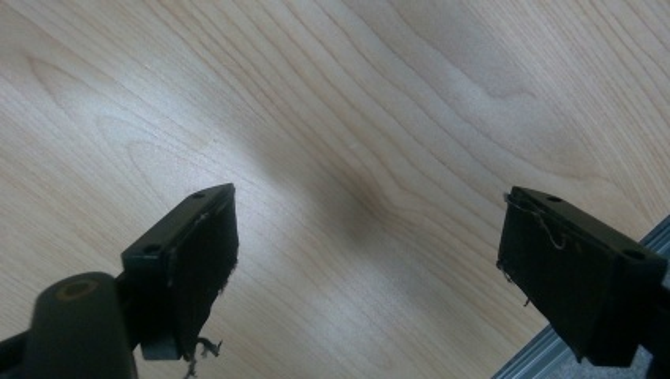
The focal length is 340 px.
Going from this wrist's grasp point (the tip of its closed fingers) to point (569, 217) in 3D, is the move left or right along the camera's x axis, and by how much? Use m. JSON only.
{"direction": "right", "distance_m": 0.044}

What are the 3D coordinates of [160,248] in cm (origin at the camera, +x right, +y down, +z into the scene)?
(-3.3, 1.1, 6.4)

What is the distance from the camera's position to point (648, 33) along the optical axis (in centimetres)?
14.3

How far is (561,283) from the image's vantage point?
0.076 metres

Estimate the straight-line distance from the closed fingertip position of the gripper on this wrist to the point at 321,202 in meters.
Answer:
0.039

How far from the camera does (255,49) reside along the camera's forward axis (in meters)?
0.134

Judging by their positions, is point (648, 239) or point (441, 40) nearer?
point (441, 40)

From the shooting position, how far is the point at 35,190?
14.0 centimetres

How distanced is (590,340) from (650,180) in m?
0.133

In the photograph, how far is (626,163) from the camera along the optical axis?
154mm

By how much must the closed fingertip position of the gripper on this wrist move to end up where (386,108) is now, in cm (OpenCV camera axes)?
(1.3, -4.0, 3.0)

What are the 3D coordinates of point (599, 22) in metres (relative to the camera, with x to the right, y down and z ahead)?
(0.109, -0.069, 0.141)

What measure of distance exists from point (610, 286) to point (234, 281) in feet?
0.437

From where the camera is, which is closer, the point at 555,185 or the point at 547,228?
the point at 547,228

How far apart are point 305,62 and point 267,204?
0.060 m

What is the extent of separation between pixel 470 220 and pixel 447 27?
8.2 centimetres

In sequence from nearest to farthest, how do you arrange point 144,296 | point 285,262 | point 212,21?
point 144,296, point 212,21, point 285,262

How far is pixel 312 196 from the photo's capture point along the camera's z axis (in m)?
0.147

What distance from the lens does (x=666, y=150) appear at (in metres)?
0.154

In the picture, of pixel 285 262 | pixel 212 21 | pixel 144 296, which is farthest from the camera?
pixel 285 262

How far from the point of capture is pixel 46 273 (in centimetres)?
14.7

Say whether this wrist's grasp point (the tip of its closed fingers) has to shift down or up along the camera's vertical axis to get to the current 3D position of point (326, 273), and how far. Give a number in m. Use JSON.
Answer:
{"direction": "down", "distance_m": 0.032}

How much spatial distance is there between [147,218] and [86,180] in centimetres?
2.9

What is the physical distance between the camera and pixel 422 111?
143mm

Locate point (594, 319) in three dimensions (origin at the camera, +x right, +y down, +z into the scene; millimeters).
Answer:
(51, 26, 67)

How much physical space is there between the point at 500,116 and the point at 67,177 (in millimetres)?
182

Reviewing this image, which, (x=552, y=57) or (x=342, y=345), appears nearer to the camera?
(x=552, y=57)
